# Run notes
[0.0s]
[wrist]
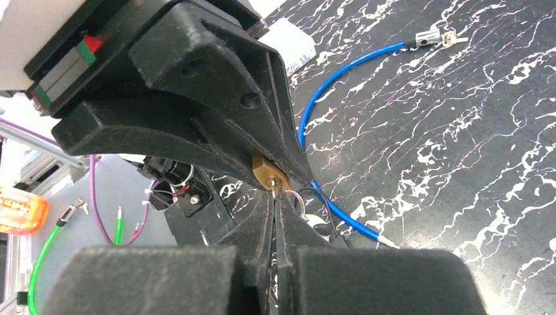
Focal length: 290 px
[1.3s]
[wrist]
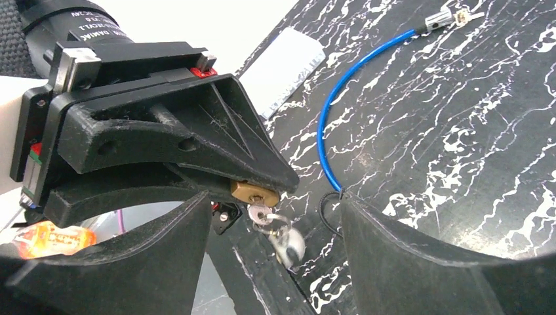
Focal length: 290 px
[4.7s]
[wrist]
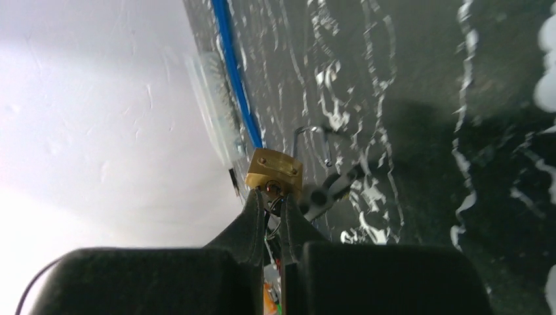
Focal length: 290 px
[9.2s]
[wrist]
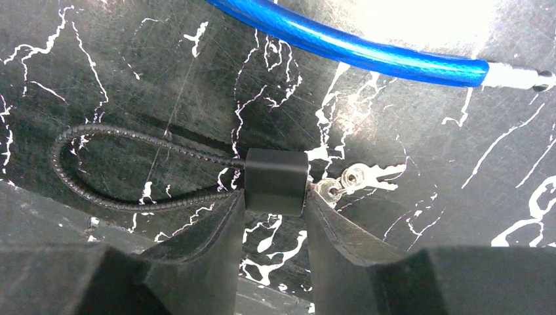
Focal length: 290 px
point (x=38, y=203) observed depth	7.1 inches
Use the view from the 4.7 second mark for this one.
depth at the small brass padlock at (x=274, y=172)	5.8 inches
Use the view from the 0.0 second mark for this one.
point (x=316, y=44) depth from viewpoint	25.7 inches
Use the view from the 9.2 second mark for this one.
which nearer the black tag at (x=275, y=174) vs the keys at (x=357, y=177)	the black tag
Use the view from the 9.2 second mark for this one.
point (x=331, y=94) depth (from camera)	5.4 inches
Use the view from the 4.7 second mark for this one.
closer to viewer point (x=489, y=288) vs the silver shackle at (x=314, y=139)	point (x=489, y=288)
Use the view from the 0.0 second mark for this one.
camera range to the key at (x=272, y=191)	5.7 inches
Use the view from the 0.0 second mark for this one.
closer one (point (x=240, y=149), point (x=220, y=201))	point (x=240, y=149)
